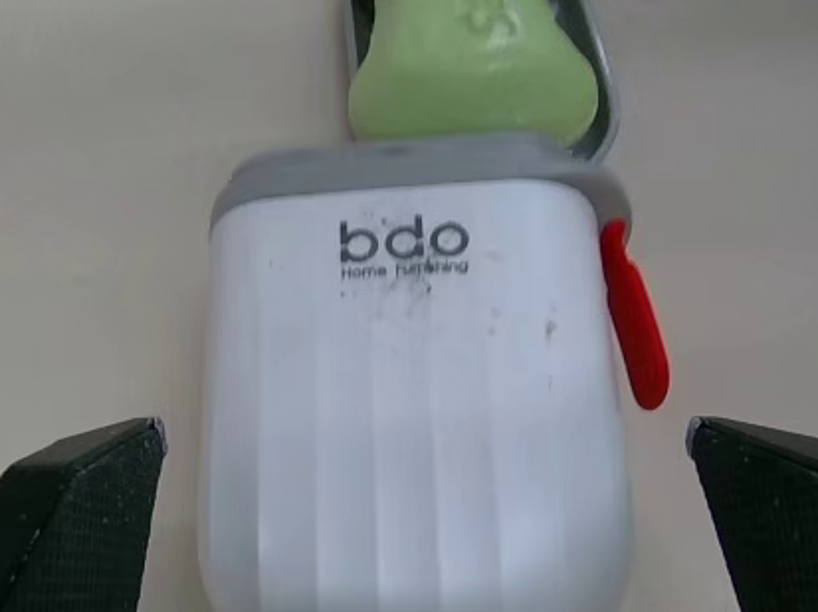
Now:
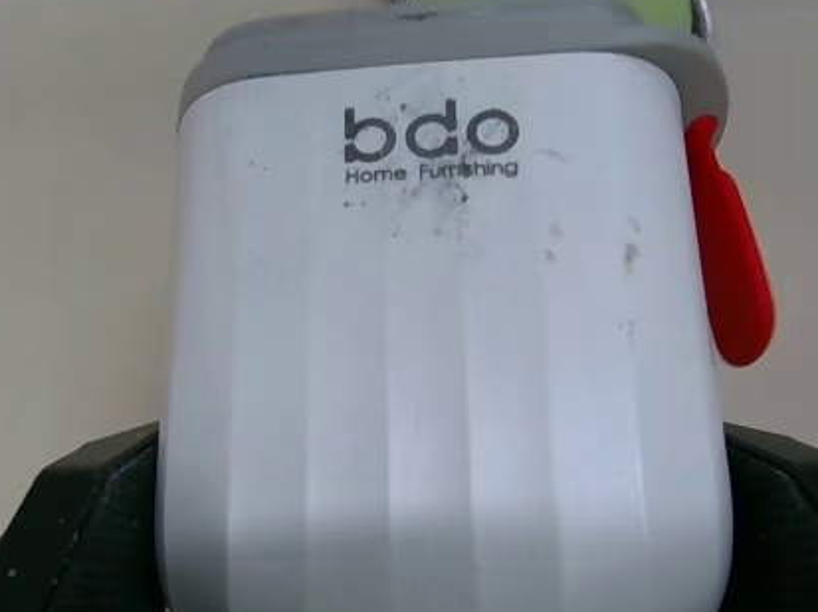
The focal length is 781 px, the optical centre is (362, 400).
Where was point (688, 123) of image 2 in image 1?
[601, 227]
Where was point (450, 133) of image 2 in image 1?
[418, 240]
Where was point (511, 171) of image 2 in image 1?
[463, 268]
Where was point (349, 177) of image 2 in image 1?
[344, 273]
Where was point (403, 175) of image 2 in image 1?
[383, 272]
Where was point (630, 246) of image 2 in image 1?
[550, 322]
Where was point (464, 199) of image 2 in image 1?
[428, 290]
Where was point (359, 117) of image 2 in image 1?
[351, 228]
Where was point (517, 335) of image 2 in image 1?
[468, 387]
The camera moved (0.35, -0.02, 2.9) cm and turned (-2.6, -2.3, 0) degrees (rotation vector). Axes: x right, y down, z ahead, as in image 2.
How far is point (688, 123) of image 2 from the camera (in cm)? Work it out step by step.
Same point in image 1: (601, 227)
Lens distortion: small
Without the rotation = (601, 227) rotated by (2.6, 2.3, 0) degrees = (639, 187)
Shift in y = 187 - 123 = 64 px
Pixels from centre = 187 - 400 = -213 px
Depth = (focal length * move down - pixels from centre * move ahead) / shift = (781 * (-0.02) - (-213) * 2.9) / 64 = (-15.62 - (-617.7)) / 64 = 602.08 / 64 = 9.4 cm
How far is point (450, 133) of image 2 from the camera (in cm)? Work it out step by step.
Same point in image 1: (418, 240)
Lens distortion: small
Without the rotation = (418, 240) rotated by (2.6, 2.3, 0) degrees = (450, 202)
Shift in y = 202 - 133 = 69 px
Pixels from centre = 202 - 400 = -198 px
Depth = (focal length * move down - pixels from centre * move ahead) / shift = (781 * (-0.02) - (-198) * 2.9) / 69 = (-15.62 - (-574.2)) / 69 = 558.58 / 69 = 8.1 cm
